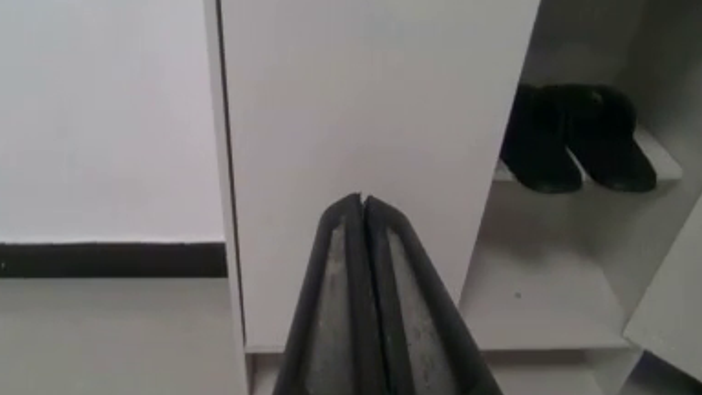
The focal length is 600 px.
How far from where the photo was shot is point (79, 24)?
745 millimetres

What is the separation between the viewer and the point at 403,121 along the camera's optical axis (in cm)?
54.8

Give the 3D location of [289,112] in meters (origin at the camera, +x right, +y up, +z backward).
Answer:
(-0.054, 0.073, -0.523)

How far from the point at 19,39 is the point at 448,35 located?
0.560 metres

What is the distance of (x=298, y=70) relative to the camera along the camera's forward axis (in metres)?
0.502

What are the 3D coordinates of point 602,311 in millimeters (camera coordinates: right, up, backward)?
(341, -157, -832)

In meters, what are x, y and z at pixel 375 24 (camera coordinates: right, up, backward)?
(0.018, 0.136, -0.489)

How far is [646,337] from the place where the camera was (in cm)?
76.5

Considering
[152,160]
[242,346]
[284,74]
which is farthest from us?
[152,160]

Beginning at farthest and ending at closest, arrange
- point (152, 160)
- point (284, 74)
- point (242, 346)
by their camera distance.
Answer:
1. point (152, 160)
2. point (242, 346)
3. point (284, 74)

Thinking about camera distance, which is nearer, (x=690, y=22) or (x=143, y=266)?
(x=690, y=22)

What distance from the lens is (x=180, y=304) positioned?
950 mm

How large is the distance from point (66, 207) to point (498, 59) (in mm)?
691

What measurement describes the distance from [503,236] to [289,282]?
16.25 inches

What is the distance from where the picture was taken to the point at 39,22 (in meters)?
0.739

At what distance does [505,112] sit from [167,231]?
59.8cm

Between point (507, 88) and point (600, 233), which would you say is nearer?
point (507, 88)

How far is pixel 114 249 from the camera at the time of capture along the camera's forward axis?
948 mm

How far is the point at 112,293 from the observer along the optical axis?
0.958 meters

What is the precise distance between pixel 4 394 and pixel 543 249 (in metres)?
0.814

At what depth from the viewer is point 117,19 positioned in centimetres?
74.5

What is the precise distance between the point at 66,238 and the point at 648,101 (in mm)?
863

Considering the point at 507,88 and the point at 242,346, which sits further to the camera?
the point at 242,346
